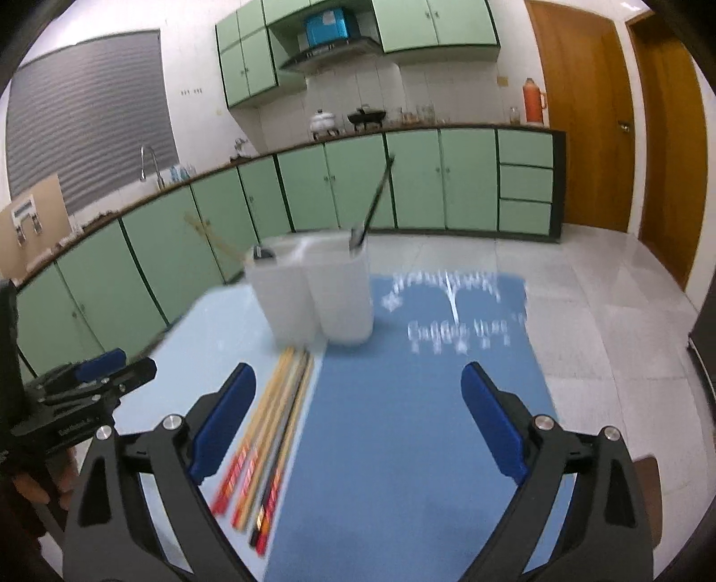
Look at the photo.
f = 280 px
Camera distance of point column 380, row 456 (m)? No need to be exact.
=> 0.21 m.
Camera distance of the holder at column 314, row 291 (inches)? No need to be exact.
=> 12 in.
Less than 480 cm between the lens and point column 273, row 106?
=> Yes.
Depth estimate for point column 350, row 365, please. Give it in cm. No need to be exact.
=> 31 cm.
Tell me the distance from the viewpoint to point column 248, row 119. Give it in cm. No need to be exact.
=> 221 cm.
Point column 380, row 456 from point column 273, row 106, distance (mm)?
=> 2999 mm.
